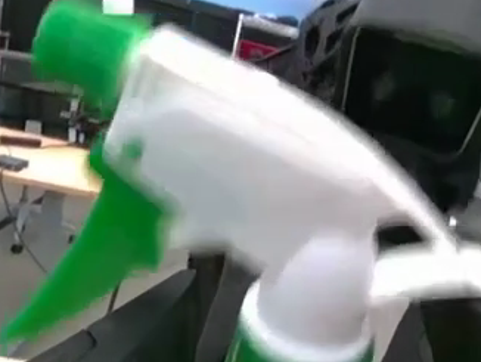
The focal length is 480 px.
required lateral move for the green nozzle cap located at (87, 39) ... left
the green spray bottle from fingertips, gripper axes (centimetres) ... left 1.5; up 3.4; back 1.8
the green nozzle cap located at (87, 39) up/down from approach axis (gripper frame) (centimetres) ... up 5.5
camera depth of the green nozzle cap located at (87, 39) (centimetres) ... 7.4
